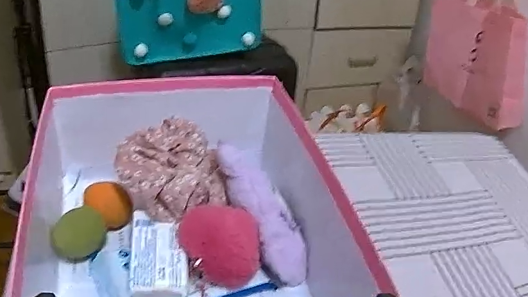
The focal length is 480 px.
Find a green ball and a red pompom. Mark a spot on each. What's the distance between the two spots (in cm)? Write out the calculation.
Green ball: pixel (78, 235), depth ≈ 35.5 cm
Red pompom: pixel (219, 243), depth ≈ 32.8 cm
Gap across the image ≈ 10.7 cm
Depth gap = 35.5 - 32.8 = 2.7 cm
Straight-line distance = sqrt(gap across the image^2 + depth gap^2) = sqrt(10.7^2 + 2.7^2) = 11.0 cm
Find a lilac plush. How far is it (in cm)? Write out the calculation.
Pixel: (267, 214)
Edges: (226, 144), (301, 283)
Size in the image = sqrt((301 - 226)^2 + (283 - 144)^2) = 158 px
Physical size ≈ 11.9 cm
Depth = focal length * physical size / size in the image = 480 * 11.9 / 158 = 36.2 cm
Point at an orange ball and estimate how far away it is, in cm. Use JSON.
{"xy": [108, 204], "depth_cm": 38.5}
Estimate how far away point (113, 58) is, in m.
1.090
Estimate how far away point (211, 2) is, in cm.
85.5
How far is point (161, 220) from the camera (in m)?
0.355
